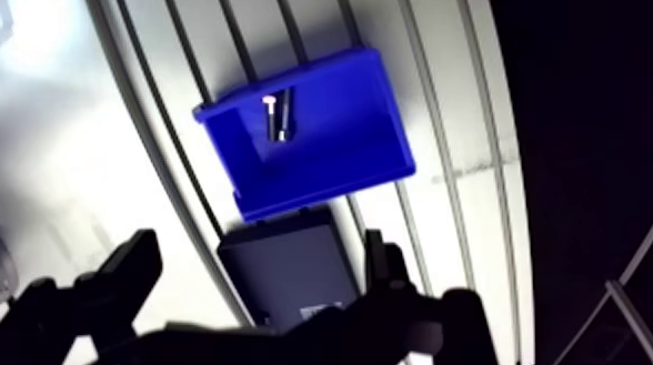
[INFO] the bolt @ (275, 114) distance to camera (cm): 38.4
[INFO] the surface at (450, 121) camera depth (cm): 38.3
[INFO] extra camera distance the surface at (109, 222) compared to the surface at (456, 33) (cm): 10.1
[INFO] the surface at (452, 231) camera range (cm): 43.2
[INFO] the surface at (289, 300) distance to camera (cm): 48.0
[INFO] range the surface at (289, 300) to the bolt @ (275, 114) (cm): 22.0
